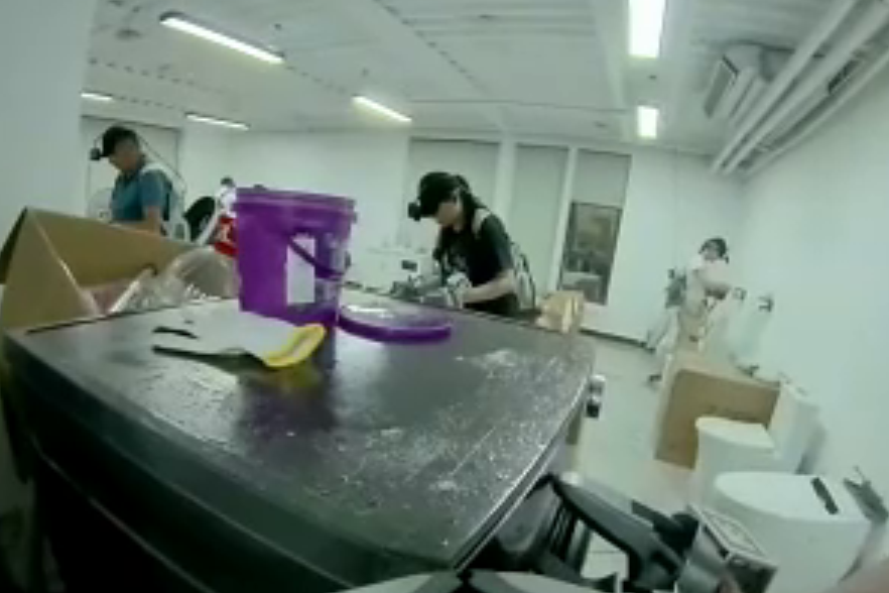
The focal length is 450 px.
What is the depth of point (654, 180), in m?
4.444
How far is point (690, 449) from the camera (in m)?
2.778
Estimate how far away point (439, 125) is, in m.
4.755
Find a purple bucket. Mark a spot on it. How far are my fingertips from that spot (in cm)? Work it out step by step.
Where the fingertips would meet: at (489, 568), depth ≈ 11.0 cm
Purple bucket: at (291, 237), depth ≈ 52.4 cm
Ahead = object depth - fingertip depth = 52.4 - 11.0 = 41.4 cm
Right of the fingertips ≈ -20.9 cm
Down from the fingertips ≈ -20.0 cm
Total distance = √(ahead² + right² + down²) = √(41.4² + (-20.9)² + (-20.0)²) = 50.5 cm
